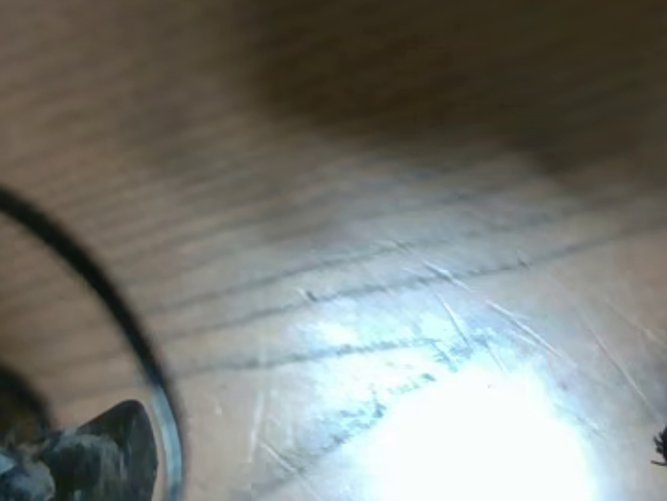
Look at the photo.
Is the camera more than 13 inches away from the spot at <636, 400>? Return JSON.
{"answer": false}
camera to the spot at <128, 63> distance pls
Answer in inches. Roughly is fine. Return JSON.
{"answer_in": 6}
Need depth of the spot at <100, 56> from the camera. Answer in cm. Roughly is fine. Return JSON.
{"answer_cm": 14}
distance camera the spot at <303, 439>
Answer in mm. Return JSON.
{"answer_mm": 163}
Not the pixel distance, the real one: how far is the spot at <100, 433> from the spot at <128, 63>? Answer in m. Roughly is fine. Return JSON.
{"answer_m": 0.09}
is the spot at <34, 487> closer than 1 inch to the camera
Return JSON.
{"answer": false}
